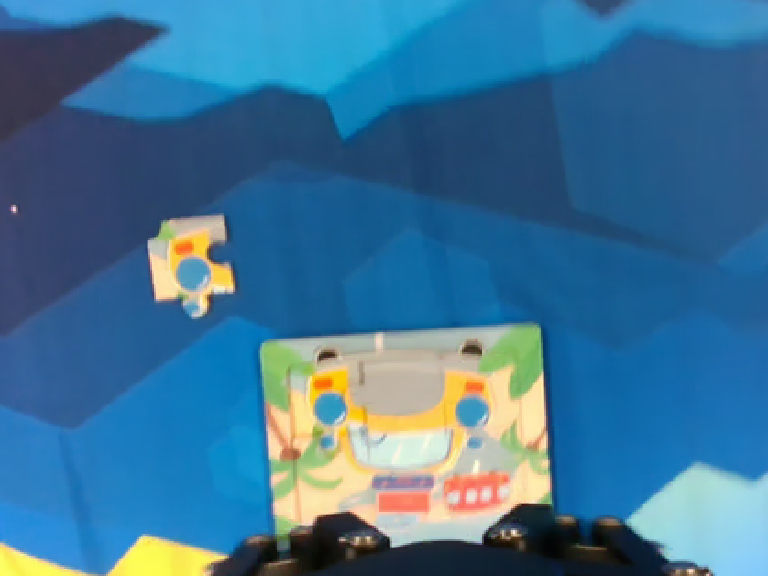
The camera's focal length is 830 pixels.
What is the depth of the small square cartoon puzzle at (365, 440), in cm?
44.0
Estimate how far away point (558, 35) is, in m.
0.42
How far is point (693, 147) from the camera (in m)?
0.42
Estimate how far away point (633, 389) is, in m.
0.44
